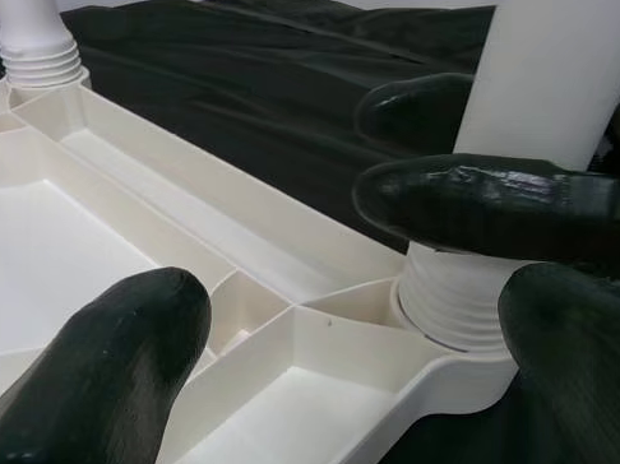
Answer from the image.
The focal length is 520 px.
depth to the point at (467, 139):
6 inches
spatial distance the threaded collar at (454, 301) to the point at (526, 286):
3 inches
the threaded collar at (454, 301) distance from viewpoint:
7 inches
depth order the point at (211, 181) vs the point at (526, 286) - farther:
The point at (211, 181)
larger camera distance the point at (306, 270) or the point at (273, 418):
The point at (306, 270)
